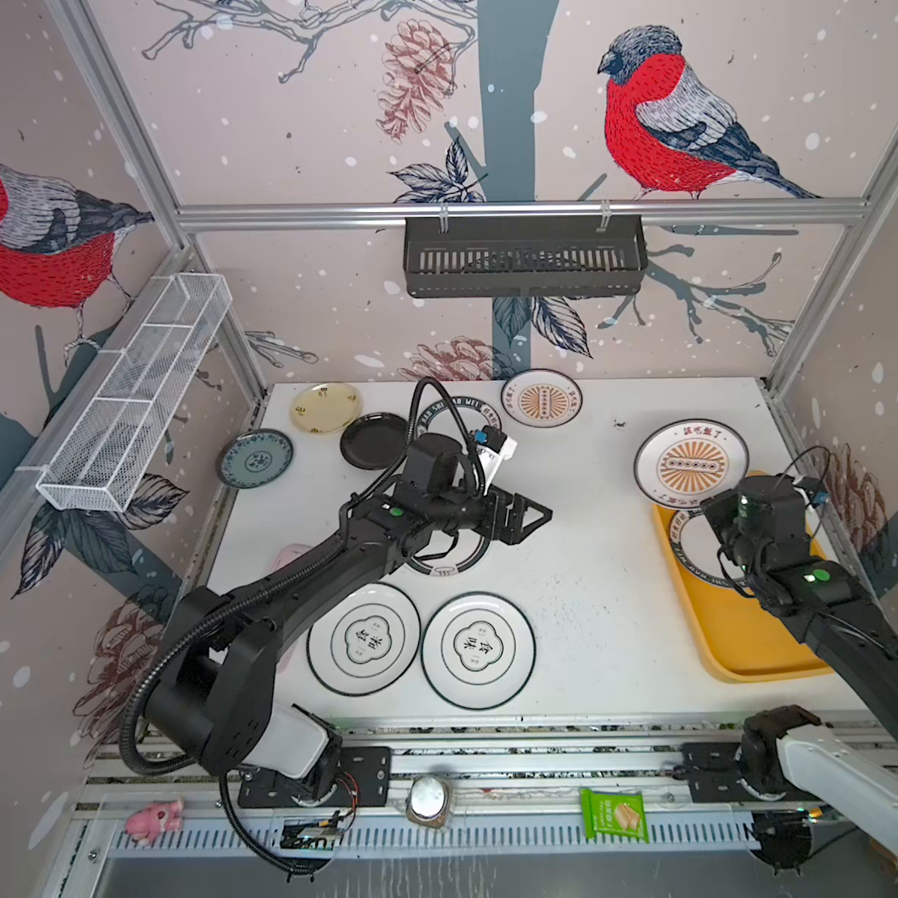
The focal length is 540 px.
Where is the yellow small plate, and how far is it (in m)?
(318, 407), 1.186 m
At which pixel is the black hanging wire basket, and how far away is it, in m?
(442, 257), 0.955 m
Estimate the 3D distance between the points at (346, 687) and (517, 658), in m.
0.26
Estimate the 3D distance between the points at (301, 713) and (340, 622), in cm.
21.7
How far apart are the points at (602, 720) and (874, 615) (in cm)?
42.9
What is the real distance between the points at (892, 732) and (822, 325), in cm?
85.8
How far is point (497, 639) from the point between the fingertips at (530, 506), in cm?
23.0
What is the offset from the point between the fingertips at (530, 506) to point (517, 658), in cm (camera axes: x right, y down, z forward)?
-1.8, 24.0, 3.6
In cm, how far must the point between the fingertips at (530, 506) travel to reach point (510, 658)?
24.3
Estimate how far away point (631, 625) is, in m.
0.89
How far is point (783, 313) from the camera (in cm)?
112.7
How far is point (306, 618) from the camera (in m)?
0.49
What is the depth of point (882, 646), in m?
0.50
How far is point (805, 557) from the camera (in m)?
0.61
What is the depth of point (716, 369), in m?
1.23
